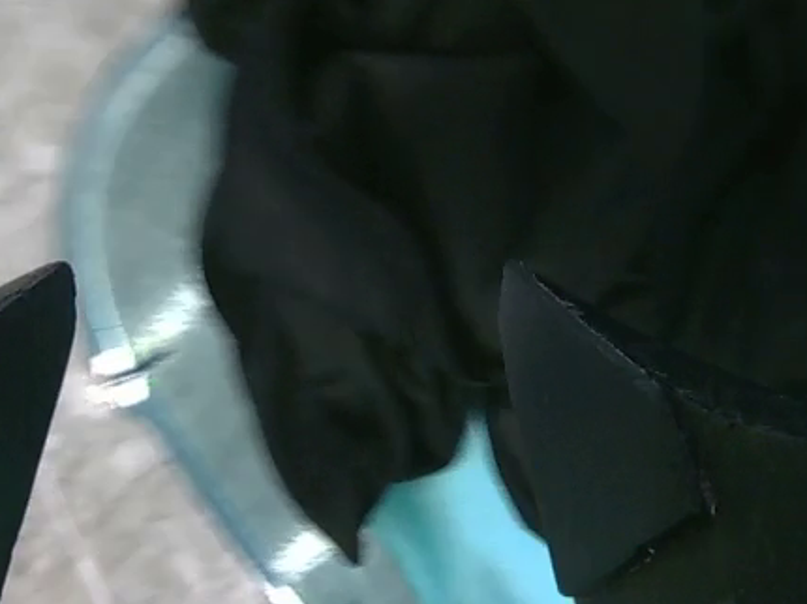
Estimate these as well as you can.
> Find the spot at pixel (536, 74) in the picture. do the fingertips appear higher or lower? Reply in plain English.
The fingertips are lower in the picture.
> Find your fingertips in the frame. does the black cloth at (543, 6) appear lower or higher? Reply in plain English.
In the frame, the black cloth at (543, 6) appears higher than the fingertips.
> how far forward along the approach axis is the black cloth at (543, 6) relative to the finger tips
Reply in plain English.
Approx. 6.2 cm.
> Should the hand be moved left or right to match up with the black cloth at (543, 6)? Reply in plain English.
That's right.
